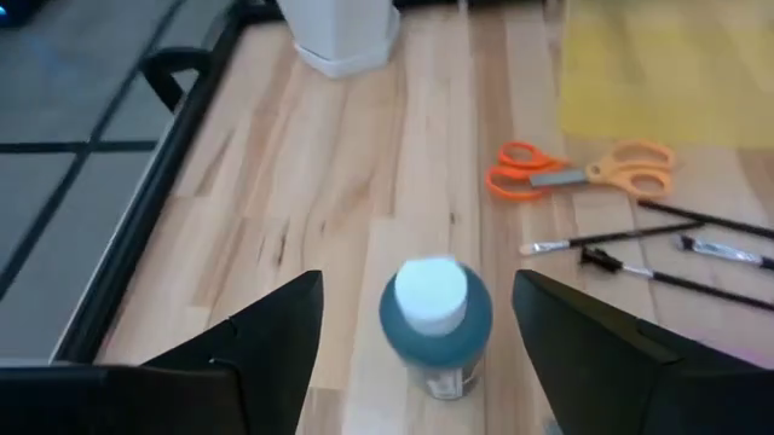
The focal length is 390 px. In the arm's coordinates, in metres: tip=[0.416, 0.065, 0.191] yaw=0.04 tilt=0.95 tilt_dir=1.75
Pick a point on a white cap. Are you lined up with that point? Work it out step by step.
White cap: at (431, 279)
Where the gripper would land if lowered straight down: (442, 344)
Error right in the image: about -0.002 m
Error up in the image: about 0.020 m
Image right, in the arm's axes = (cos(yaw), sin(yaw)) = (cos(0.04), sin(0.04)) = (0.999, 0.040)
Image up, in the arm's axes = (-sin(yaw), cos(yaw)) = (-0.040, 0.999)
Move = error right * image right + error up * image up = -0.002 * (0.999, 0.040) + 0.020 * (-0.040, 0.999) = (-0.003, 0.020) m
New position = tip + move = (0.416, 0.065) + (-0.003, 0.020) = (0.413, 0.085) m
Length of the move = sqrt((-0.003)^2 + 0.020^2) = 0.02022 m
Lined up (within 0.02 m)? 0.02022 >= 0.02, so no
